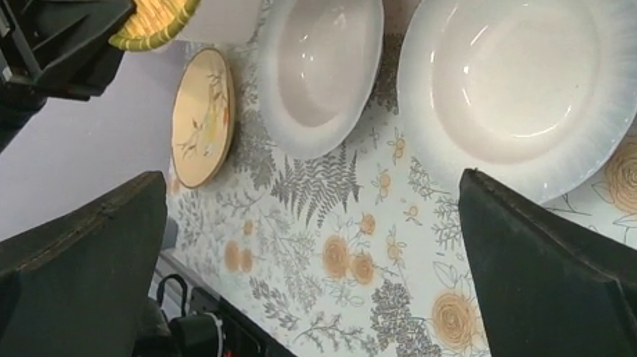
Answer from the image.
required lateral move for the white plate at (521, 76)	right
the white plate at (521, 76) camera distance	14 inches
